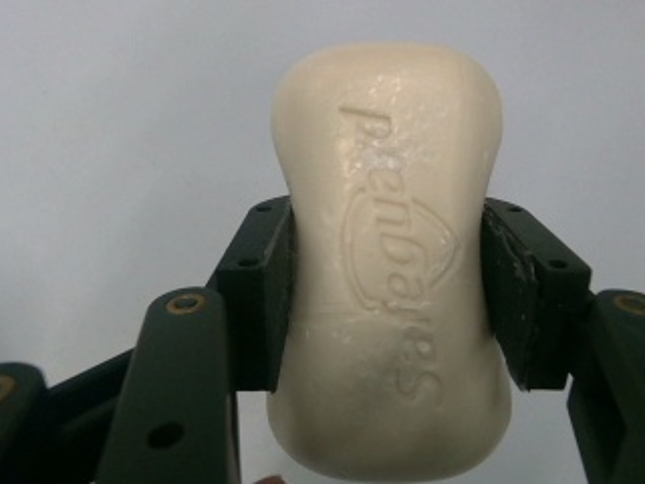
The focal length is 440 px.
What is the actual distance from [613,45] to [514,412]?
173 mm

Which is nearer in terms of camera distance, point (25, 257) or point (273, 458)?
point (273, 458)

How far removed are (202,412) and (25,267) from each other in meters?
0.178

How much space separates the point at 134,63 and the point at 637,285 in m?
0.245

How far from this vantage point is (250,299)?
76 mm

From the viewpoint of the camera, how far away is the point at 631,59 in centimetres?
19.2

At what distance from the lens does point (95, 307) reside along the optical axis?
18.7 cm

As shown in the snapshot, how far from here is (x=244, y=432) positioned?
0.573 feet

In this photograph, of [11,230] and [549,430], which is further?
[11,230]

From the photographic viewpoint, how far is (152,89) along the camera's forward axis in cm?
20.4

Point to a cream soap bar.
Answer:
(390, 265)

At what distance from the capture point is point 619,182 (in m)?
0.182

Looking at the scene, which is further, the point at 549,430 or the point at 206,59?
the point at 206,59

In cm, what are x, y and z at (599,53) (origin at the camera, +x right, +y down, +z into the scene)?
(13.0, -8.8, 19.3)

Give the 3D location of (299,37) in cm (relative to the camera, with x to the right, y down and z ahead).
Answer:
(-1.0, -9.5, 20.2)

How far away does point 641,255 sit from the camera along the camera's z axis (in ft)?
0.579

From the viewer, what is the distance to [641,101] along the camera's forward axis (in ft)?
0.618
